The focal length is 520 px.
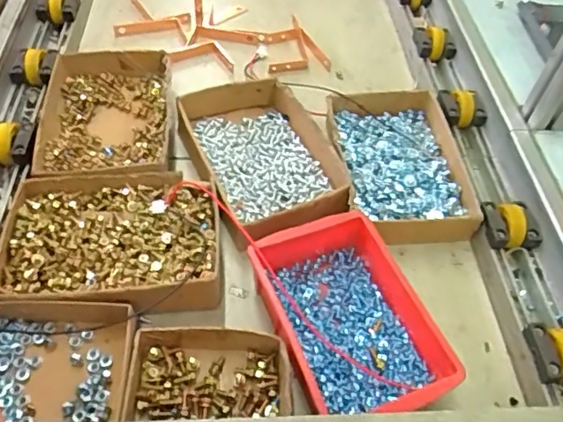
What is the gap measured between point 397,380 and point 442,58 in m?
0.505

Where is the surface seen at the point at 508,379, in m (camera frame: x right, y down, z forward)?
(0.223, 0.165, 0.516)

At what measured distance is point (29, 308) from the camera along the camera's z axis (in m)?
0.485

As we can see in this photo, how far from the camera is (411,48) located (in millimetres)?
800

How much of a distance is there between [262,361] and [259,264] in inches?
3.60

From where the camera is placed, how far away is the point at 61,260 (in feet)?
1.703

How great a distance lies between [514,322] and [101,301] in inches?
15.74

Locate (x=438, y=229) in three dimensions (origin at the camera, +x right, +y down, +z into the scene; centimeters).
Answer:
(17.3, 2.1, 58.0)

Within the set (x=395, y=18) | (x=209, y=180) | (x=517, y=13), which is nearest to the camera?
(x=209, y=180)

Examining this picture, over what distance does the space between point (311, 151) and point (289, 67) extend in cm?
19.0

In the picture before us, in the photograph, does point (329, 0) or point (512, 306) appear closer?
point (512, 306)

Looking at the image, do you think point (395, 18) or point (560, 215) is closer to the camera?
point (560, 215)

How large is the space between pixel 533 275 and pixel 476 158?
0.182 metres

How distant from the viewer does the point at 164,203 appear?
573 mm

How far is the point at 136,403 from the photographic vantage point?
460 mm

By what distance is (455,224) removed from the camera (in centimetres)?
57.7

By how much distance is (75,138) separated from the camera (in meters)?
0.647

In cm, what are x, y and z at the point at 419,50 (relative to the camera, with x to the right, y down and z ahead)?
(20.7, -24.0, 78.6)

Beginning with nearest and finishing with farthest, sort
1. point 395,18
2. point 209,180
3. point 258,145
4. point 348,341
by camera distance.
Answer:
point 348,341, point 209,180, point 258,145, point 395,18

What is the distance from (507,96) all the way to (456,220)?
19.9cm

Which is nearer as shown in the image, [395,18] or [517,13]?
[517,13]

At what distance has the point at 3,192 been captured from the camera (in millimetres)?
596

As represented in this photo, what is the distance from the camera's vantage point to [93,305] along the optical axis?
0.482 metres
